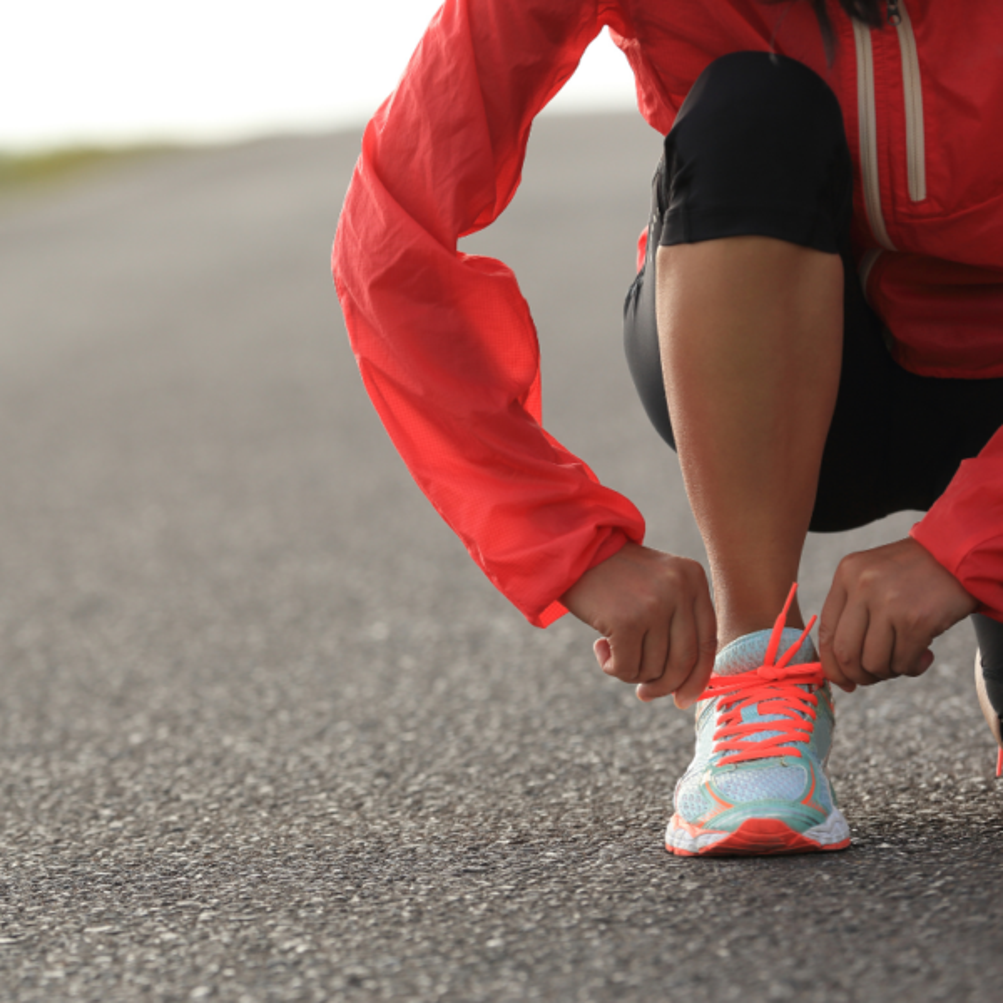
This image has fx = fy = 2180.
**Question:** From where this photo was taken, how far away is the jacket zipper at column 870, row 132? In feet, please. Just the number.
**Answer:** 3.9

**Question:** What's the range from the camera to the running shoe at column 759, row 753? In feet, please. Just the number.
**Answer:** 4.0

**Question:** camera-to-surface at column 567, row 769 minus camera-to-surface at column 696, row 62? In feet, please. Just the number.
**Answer:** 0.7

**Question:** Please verify whether the lens is less than 9 ft from the surface at column 763, row 321. (Y/N)
**Answer:** Y.

**Question:** Depth estimate for the jacket cuff at column 595, row 560, please. In feet, please. Just the number.
**Answer:** 3.9

**Question:** What's the distance from my viewpoint to the surface at column 520, row 86? In feet, please. Just the number.
**Answer:** 4.0

